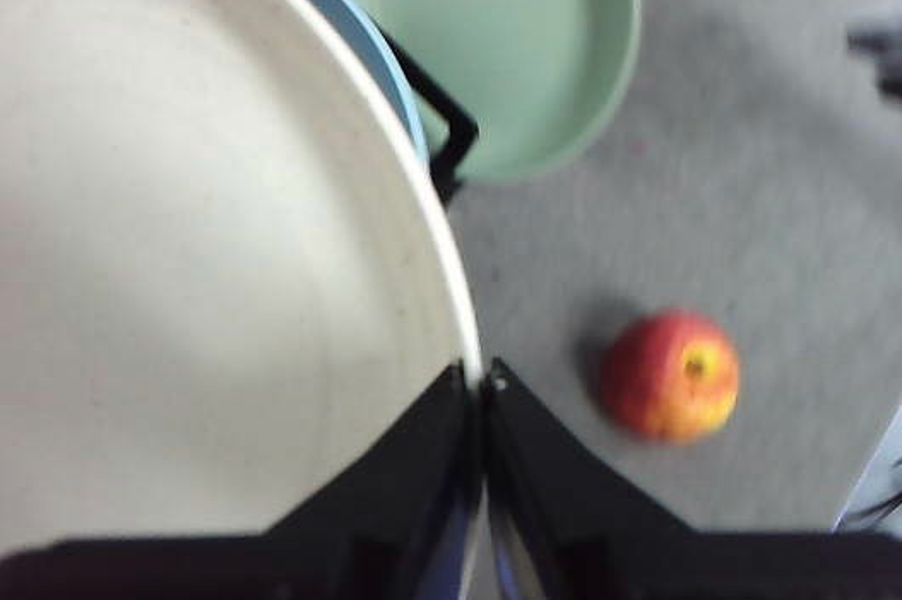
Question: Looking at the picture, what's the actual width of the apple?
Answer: 7.8 centimeters

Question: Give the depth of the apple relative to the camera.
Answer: 41.7 centimeters

